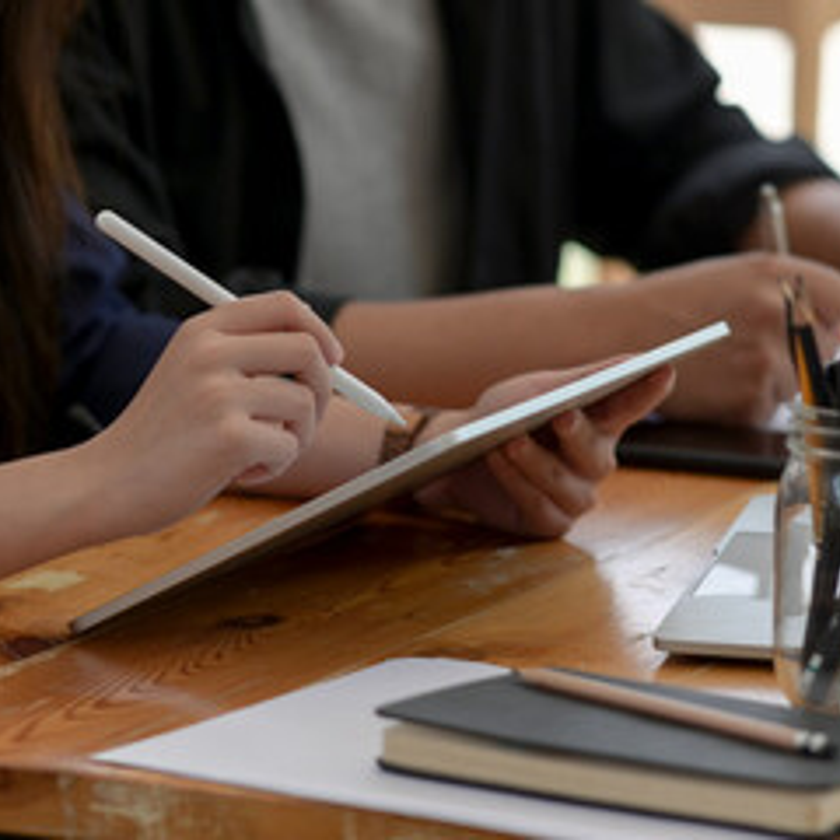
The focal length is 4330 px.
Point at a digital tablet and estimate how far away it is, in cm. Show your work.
Pixel: (400, 477)
Opposite edges: (71, 631), (729, 330)
Apparent size = sqrt((729 - 71)^2 + (631 - 330)^2) = 724 px
Physical size ≈ 28.9 cm
Distance = focal length * physical size / apparent size = 4330 * 28.9 / 724 = 172.8 cm
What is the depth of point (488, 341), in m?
2.192
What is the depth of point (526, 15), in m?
2.507
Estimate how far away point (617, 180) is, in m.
2.605
